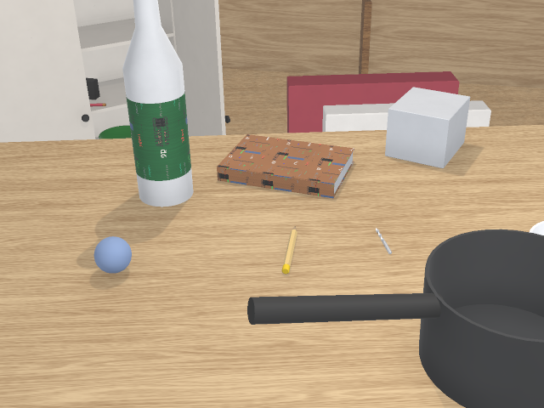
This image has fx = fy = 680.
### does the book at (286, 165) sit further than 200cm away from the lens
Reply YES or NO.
NO

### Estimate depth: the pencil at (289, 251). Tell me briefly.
Looks like 81cm.

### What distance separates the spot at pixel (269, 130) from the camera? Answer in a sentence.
The depth is 343cm.

